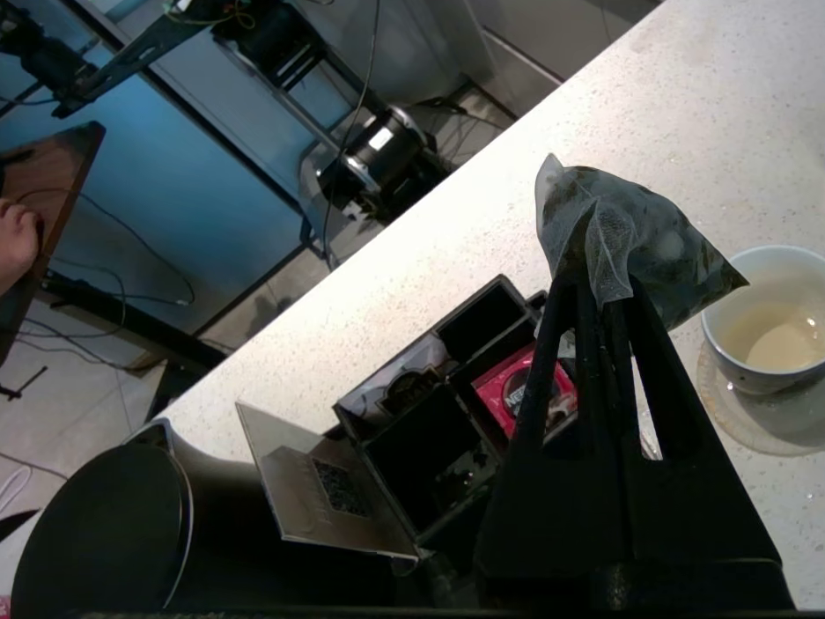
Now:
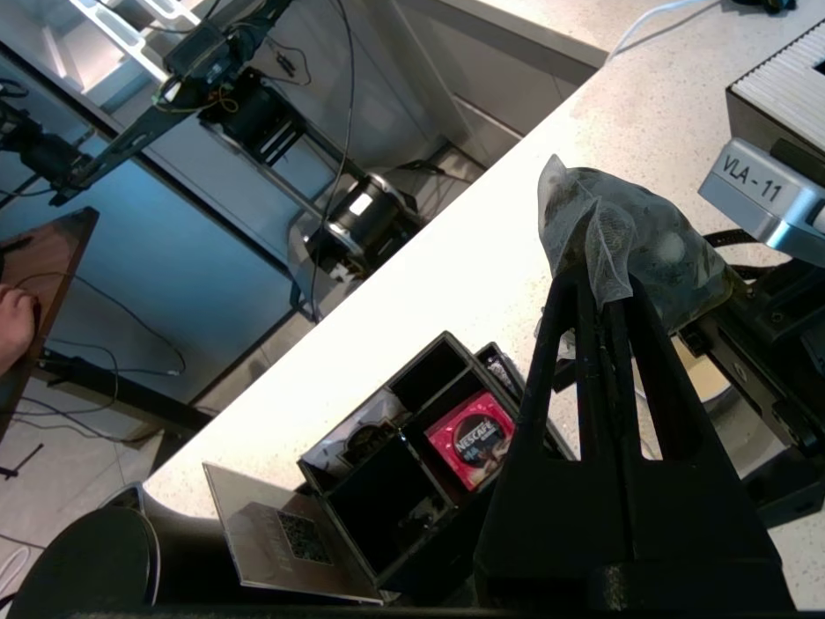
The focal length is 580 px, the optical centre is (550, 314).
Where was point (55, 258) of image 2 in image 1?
[58, 174]
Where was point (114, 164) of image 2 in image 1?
[121, 77]
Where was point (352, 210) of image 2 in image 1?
[371, 145]
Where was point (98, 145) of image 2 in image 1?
[103, 56]
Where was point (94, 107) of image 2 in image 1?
[99, 14]
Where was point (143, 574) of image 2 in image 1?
[174, 520]
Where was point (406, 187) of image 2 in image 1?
[425, 125]
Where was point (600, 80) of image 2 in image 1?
[666, 12]
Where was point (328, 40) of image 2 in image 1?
out of view
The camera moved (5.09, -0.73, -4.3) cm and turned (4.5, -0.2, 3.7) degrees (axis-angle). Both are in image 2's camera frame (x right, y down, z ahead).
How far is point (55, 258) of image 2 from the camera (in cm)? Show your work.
Same point in image 1: (58, 174)
Lens distortion: too large to triangulate
Estimated depth ≈ 110.1 cm
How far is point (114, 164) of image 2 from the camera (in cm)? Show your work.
Same point in image 1: (121, 77)
Lens distortion: too large to triangulate
Estimated depth ≈ 127.1 cm
